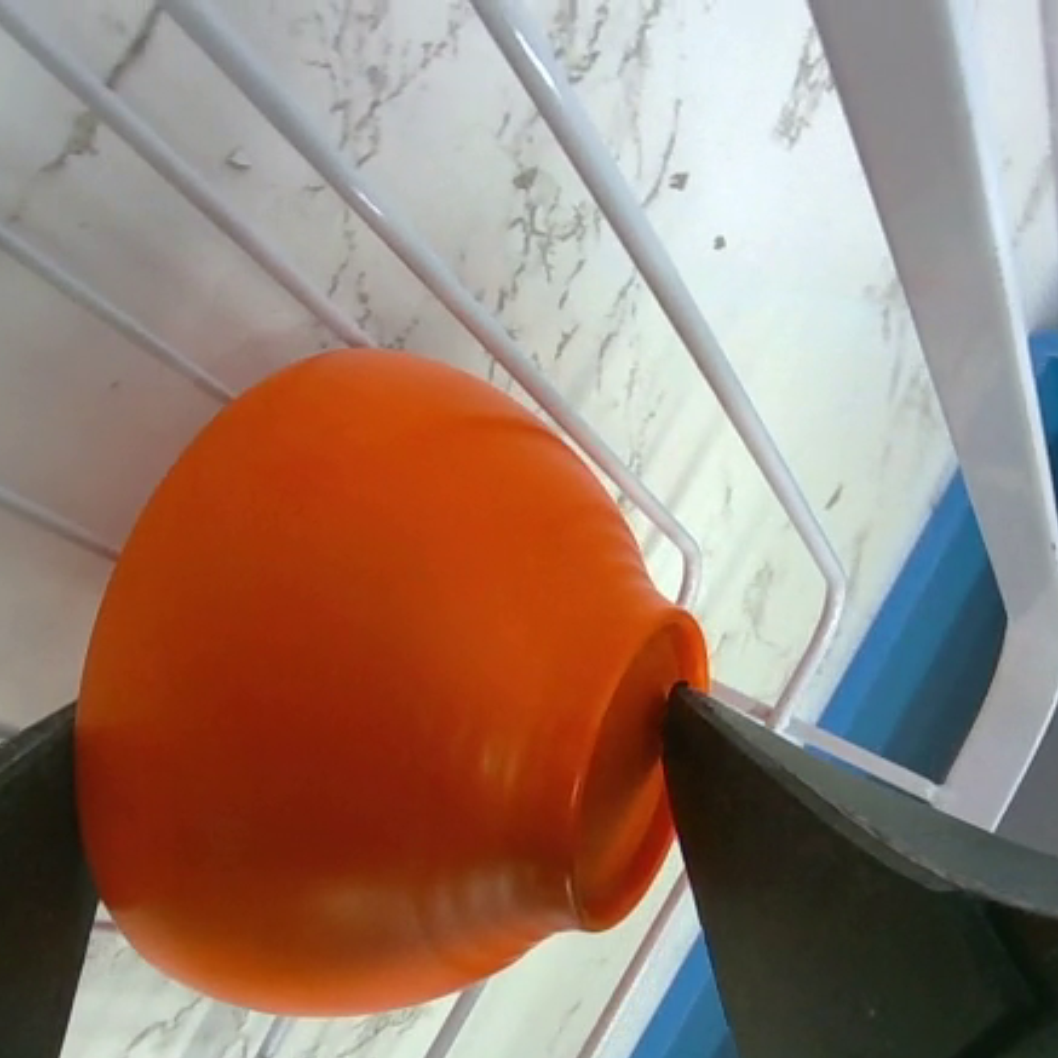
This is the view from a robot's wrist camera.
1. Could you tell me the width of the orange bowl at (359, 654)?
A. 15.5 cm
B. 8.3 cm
B.
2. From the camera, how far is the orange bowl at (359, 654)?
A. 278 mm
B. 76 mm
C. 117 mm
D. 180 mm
C.
